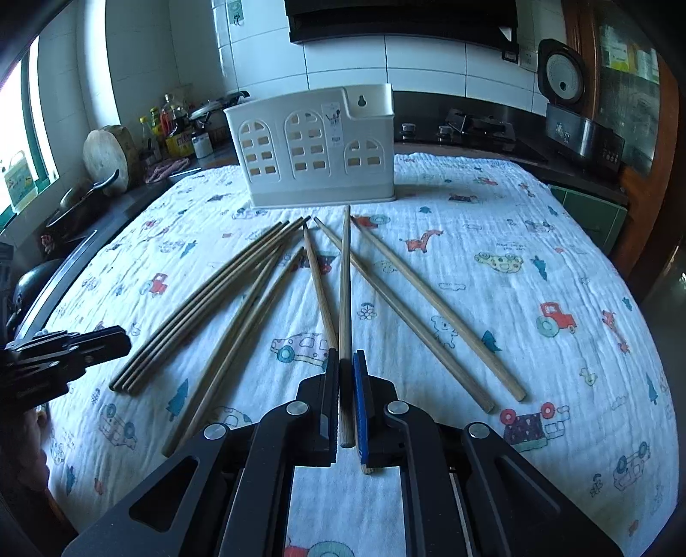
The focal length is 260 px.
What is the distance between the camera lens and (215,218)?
0.329 m

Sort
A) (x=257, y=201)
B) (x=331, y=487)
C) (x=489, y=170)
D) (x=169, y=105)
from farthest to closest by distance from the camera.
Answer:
(x=169, y=105) > (x=489, y=170) > (x=257, y=201) > (x=331, y=487)

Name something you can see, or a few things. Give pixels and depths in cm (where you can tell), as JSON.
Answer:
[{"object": "round chopping board", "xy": [107, 154]}, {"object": "holder", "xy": [315, 148], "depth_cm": 26.1}, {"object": "rice cooker", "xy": [566, 103]}, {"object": "gas hob", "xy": [467, 124], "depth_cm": 64.5}]

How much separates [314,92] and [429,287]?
0.727 ft

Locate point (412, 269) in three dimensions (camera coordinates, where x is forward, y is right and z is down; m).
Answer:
(0.210, 0.057, -0.018)

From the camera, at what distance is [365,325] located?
17.6cm

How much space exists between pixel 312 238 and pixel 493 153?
0.548 m

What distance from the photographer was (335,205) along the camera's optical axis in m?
0.306

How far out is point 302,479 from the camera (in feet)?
0.356

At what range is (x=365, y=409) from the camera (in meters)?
0.076

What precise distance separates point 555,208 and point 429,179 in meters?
0.208

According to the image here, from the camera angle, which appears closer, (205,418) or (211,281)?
(205,418)

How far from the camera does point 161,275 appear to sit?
0.245 m

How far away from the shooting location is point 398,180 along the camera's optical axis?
350 mm

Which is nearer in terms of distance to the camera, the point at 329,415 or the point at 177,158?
the point at 329,415

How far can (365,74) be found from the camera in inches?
31.36

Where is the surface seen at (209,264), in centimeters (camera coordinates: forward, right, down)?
(24.6, -13.7, -2.8)

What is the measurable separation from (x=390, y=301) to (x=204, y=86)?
1368mm
